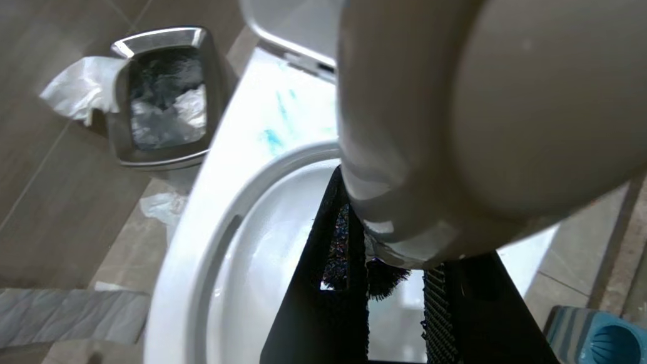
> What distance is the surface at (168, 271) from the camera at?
45.0 cm
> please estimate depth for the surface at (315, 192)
55.3 cm
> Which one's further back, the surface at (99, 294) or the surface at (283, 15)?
The surface at (99, 294)
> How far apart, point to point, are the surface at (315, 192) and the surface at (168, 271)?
20.6 cm
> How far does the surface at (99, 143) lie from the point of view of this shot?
75.7 cm
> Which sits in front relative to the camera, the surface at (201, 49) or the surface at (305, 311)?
The surface at (305, 311)
